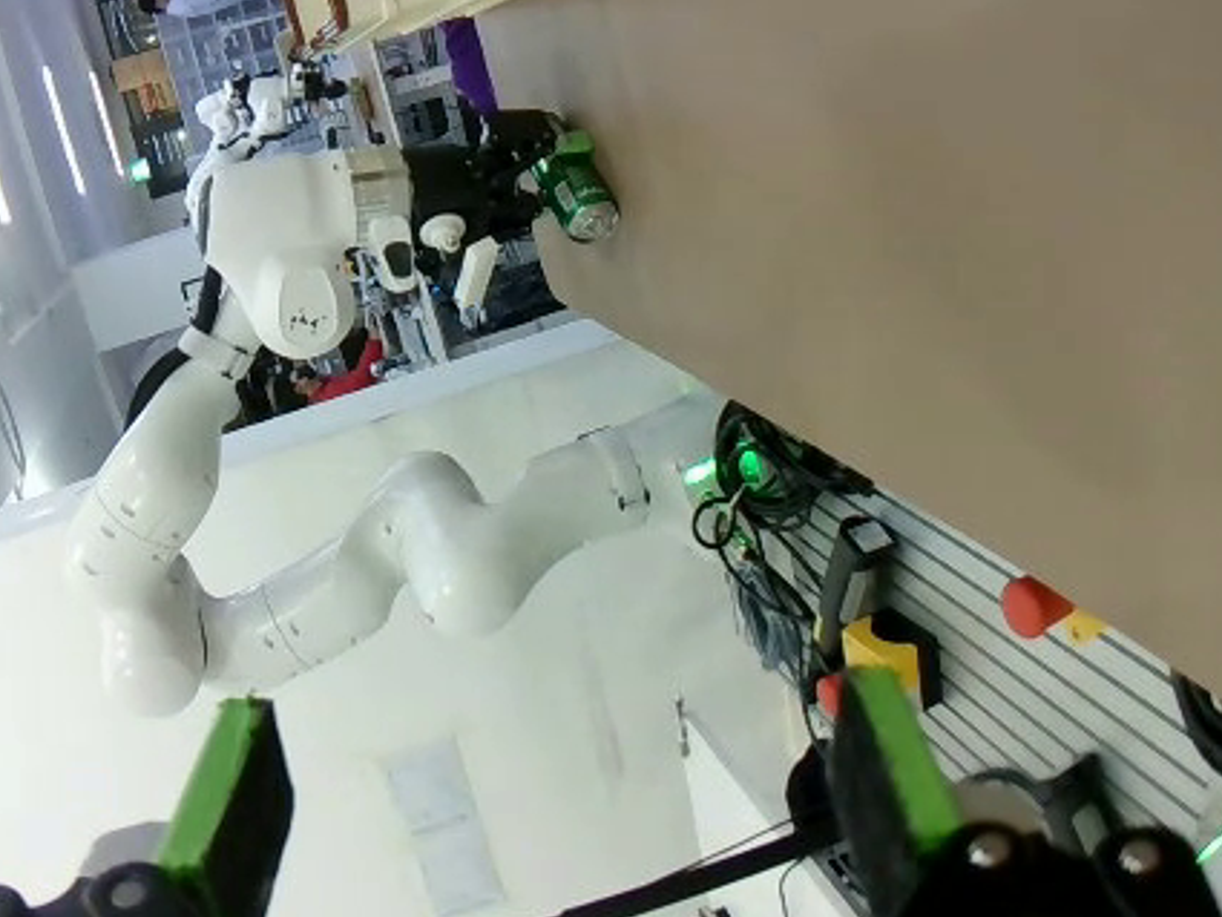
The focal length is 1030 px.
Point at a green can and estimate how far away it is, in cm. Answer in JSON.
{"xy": [573, 188], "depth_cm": 90.5}
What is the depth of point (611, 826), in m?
2.36
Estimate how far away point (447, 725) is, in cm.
218.1
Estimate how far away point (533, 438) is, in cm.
200.9
